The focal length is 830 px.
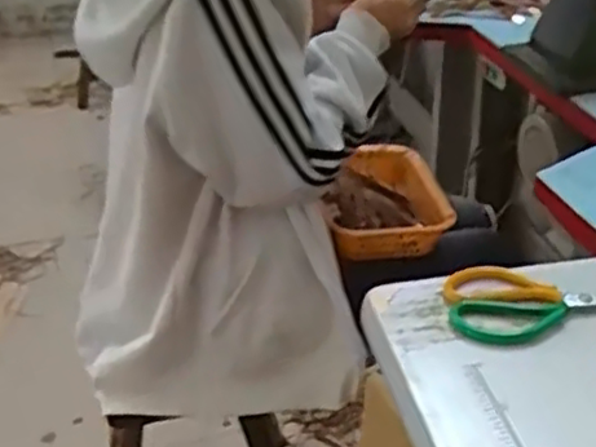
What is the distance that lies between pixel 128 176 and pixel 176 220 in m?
0.094

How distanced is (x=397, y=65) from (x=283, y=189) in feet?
4.403

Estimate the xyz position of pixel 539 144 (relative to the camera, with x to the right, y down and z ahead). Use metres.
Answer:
(0.385, -0.127, 1.294)

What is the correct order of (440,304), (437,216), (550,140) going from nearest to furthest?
(440,304) → (437,216) → (550,140)

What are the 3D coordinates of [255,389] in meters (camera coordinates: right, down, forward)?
(-0.053, 0.210, 1.068)

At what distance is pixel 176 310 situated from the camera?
1052 millimetres

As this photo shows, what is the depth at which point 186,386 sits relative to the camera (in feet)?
3.548

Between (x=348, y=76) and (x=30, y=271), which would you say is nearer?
(x=348, y=76)

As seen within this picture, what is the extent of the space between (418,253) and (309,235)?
0.234m

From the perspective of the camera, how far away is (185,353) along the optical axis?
3.498ft

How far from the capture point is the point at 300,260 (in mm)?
991

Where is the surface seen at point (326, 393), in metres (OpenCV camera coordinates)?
(0.037, 0.216, 1.064)

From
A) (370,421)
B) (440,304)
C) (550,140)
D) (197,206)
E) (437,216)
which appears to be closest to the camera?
(440,304)

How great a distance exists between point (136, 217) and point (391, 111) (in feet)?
4.520

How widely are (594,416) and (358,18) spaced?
23.68 inches

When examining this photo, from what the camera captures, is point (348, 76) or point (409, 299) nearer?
point (409, 299)

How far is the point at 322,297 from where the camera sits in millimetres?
1006

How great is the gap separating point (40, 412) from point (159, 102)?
1.040m

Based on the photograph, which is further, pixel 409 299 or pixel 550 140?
pixel 550 140

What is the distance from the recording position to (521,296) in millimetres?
706

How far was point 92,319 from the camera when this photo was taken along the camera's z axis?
120.3 cm

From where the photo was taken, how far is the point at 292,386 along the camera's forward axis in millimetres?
1065

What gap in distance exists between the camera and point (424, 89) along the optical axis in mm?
2339
